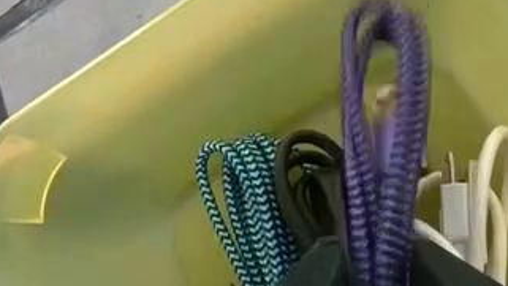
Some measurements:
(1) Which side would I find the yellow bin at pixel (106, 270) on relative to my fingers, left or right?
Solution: left
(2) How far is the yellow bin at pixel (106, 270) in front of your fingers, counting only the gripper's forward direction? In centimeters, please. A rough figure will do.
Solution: 3 centimeters
